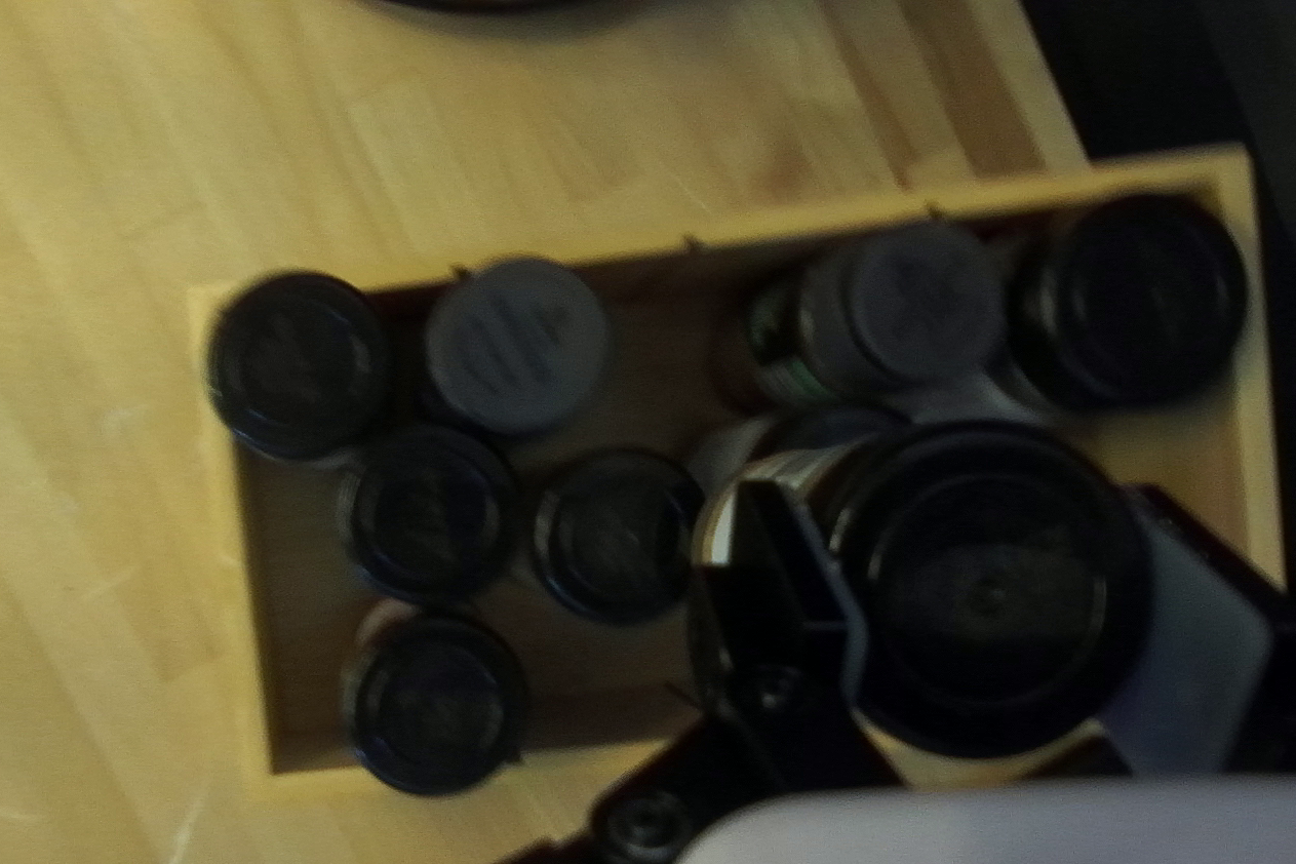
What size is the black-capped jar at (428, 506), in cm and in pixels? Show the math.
Real span ≈ 4.2 cm
Edge pixels: (428, 425), (428, 603)
Apparent span = 603 - 425 = 178 px
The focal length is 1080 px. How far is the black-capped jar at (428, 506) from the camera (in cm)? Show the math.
Distance from the camera = focal length × real span / apparent span = 1080 × 4.2 / 178 = 25.5 cm
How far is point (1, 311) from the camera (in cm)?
34.8
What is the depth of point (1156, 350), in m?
0.259
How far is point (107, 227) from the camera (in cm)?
35.2
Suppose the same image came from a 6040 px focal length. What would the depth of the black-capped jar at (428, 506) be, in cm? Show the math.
Distance from the camera = focal length × real span / apparent span = 6040 × 4.2 / 178 = 142.5 cm
